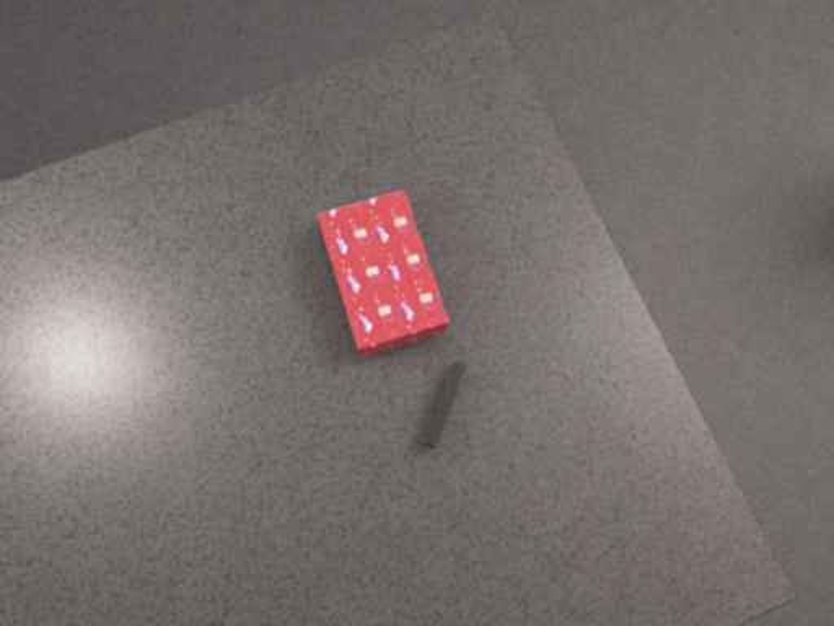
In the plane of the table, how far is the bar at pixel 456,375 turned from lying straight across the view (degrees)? 69
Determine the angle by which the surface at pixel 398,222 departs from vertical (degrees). 90
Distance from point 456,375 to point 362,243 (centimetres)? 20.4
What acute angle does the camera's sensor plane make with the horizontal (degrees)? 17
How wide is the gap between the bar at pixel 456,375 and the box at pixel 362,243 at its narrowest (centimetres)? 4.4
